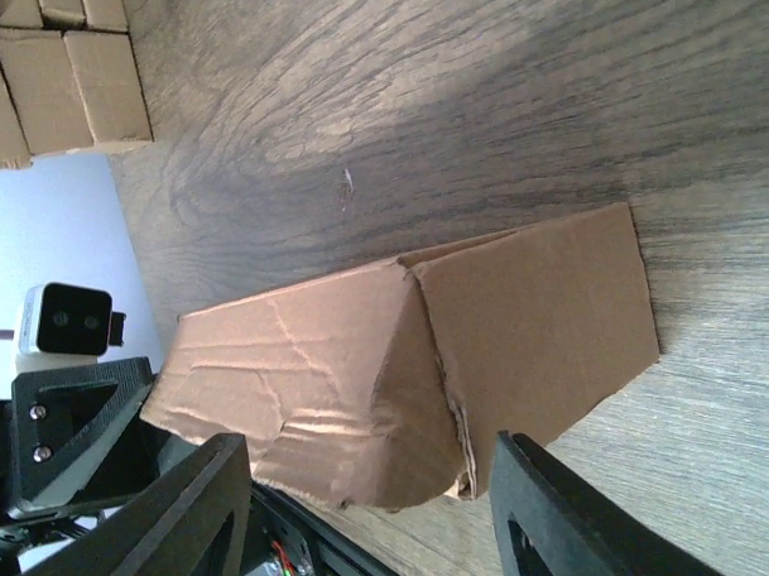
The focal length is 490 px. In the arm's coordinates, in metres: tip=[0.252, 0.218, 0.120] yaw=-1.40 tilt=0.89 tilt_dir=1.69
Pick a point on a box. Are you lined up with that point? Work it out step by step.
Box: at (371, 380)
Spot straight below the gripper: (370, 460)
Error right in the picture ≈ -0.007 m
Error up in the picture ≈ 0.011 m
Picture right, in the arm's axes = (cos(yaw), sin(yaw)) = (cos(-1.40), sin(-1.40)) = (0.170, -0.985)
Picture up, in the arm's axes = (-sin(yaw), cos(yaw)) = (0.985, 0.170)
Move = error right × picture right + error up × picture up = -0.007 × (0.170, -0.985) + 0.011 × (0.985, 0.170) = (0.010, 0.009) m
Target = tip + move = (0.252, 0.218) + (0.010, 0.009) = (0.262, 0.227) m
Length of the move = √(0.010² + 0.009²) = 0.013 m
Lined up (within 0.02 m)? 0.013 < 0.02, so yes
